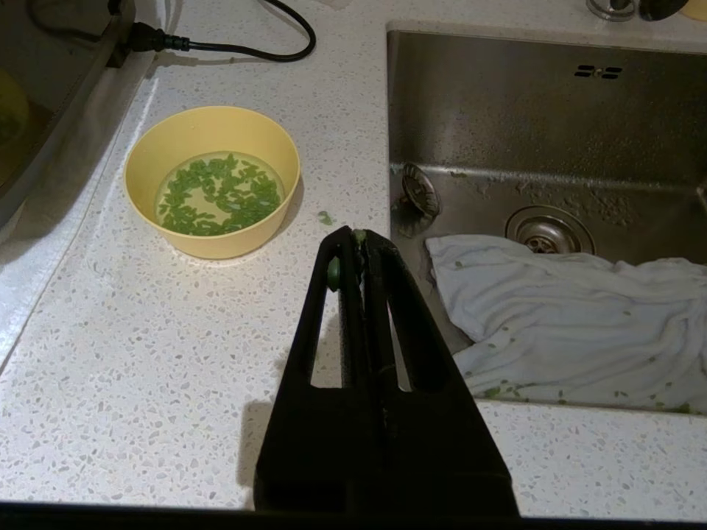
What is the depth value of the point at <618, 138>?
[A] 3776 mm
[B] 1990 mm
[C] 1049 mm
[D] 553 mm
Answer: D
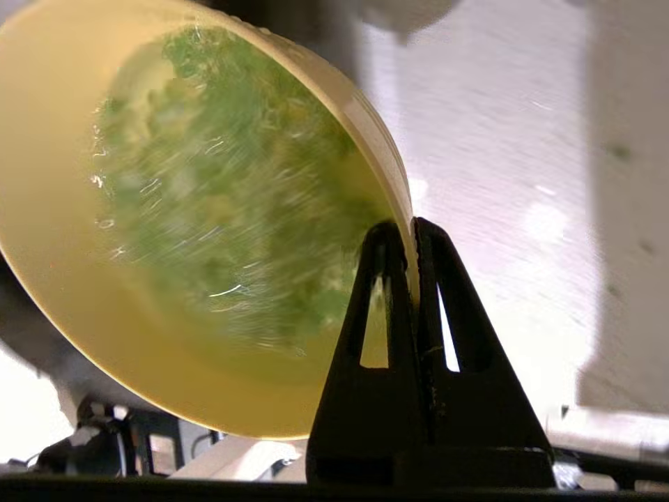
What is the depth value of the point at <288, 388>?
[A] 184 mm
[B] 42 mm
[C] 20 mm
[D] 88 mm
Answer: A
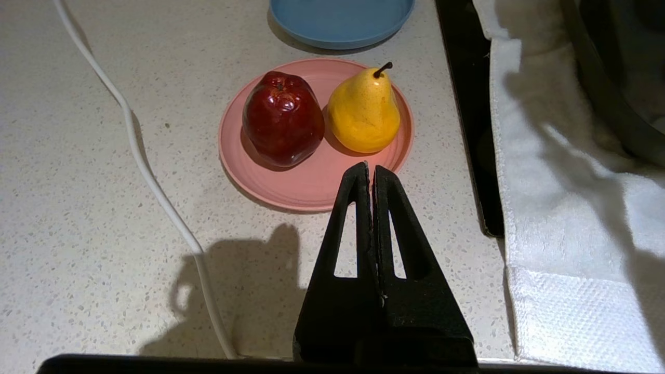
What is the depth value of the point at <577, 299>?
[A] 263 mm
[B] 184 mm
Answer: A
